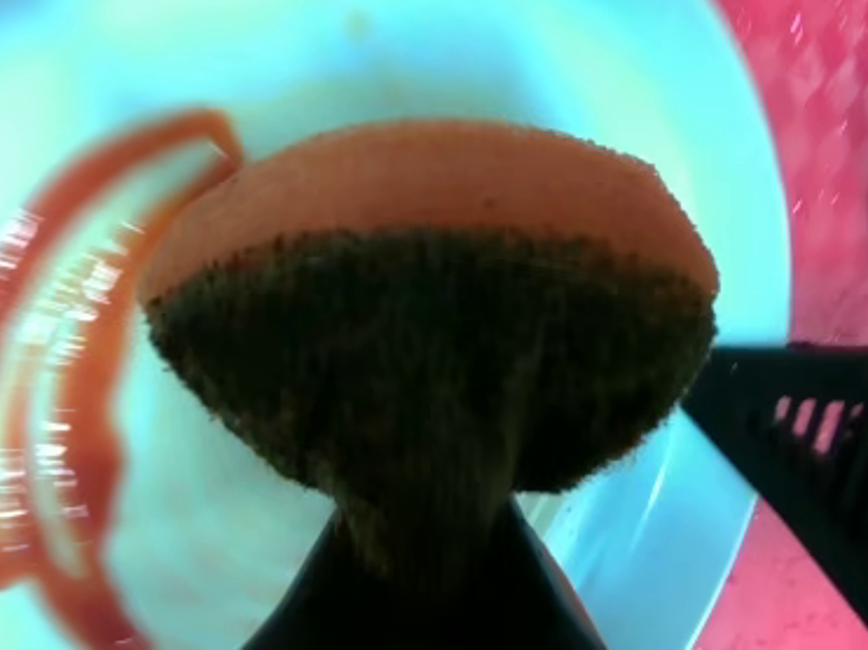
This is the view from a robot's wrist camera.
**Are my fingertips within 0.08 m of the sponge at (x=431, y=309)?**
Yes.

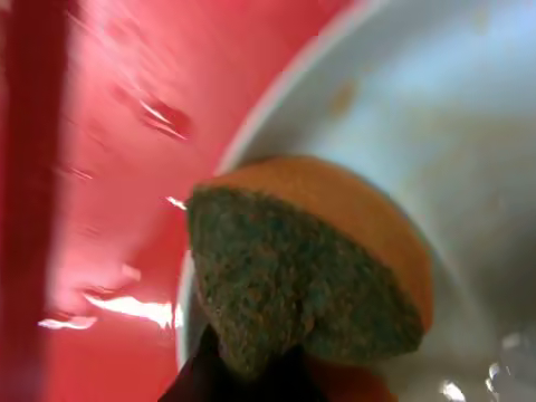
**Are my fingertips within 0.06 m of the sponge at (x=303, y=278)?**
Yes.

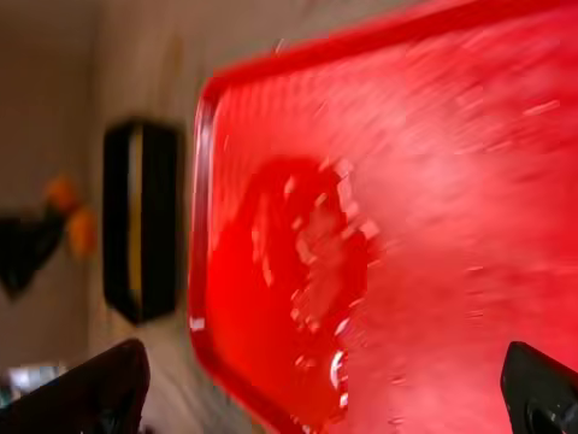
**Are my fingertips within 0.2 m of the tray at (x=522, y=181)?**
Yes.

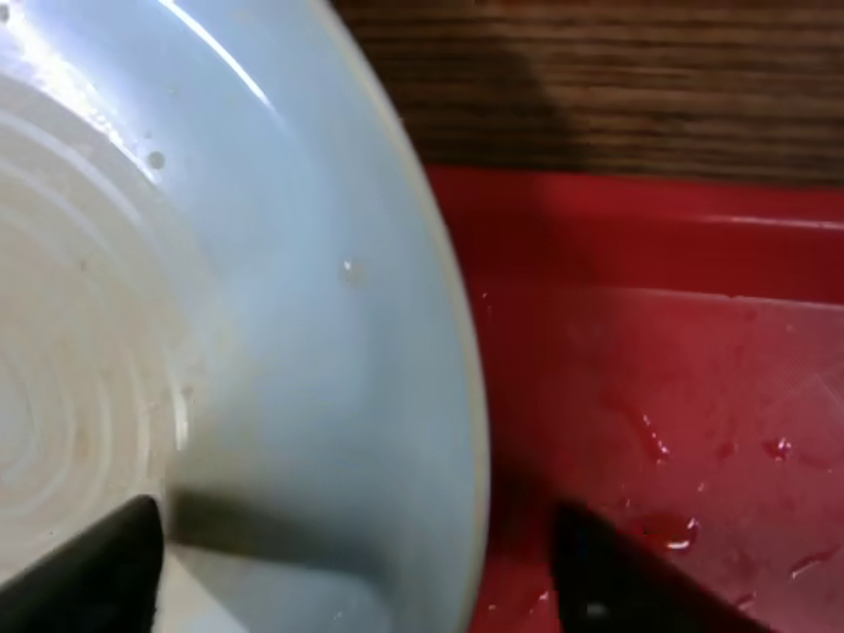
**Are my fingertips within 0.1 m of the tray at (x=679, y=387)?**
Yes.

